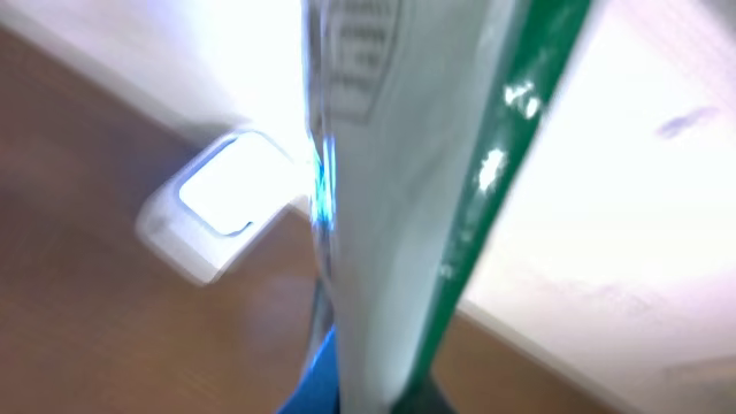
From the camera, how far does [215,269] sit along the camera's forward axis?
376 millimetres

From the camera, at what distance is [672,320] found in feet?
1.500

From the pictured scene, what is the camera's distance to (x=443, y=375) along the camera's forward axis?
17.78 inches

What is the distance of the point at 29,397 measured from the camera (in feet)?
0.878

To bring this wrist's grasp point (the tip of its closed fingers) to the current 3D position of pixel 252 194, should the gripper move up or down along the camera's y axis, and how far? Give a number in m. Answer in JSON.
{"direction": "up", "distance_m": 0.045}

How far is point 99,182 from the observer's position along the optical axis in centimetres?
36.1

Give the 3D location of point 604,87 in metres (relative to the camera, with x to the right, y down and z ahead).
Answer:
(0.187, -0.092, 0.289)

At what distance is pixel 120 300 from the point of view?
1.060 ft

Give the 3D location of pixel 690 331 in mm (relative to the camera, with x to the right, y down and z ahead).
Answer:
(408, 158, 463)

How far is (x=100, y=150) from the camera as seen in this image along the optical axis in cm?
37.7

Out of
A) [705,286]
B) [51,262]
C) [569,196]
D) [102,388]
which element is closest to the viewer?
[102,388]

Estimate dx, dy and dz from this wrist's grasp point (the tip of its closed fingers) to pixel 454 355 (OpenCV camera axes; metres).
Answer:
(0.115, 0.156, 0.378)

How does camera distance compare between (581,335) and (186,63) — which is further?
(581,335)

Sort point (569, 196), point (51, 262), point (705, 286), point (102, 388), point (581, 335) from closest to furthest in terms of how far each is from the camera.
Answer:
point (102, 388) < point (51, 262) < point (569, 196) < point (705, 286) < point (581, 335)

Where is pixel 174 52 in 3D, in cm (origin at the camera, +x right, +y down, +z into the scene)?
(-19.9, -16.0, 38.7)

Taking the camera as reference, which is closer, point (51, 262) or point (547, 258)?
point (51, 262)

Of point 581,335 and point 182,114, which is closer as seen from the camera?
point 182,114

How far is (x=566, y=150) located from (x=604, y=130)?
0.110 feet

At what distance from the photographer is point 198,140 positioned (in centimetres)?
43.9

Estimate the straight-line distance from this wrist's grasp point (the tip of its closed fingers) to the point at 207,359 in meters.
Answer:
0.298

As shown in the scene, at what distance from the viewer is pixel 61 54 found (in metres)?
0.406

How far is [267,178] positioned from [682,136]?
0.360 metres

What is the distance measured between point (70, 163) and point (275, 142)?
7.70 inches

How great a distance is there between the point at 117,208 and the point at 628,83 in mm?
457

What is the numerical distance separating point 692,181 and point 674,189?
1.4cm

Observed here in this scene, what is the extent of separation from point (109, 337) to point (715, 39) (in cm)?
50.2

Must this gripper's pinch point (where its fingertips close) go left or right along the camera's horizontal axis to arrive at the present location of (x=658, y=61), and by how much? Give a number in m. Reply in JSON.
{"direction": "right", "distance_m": 0.211}
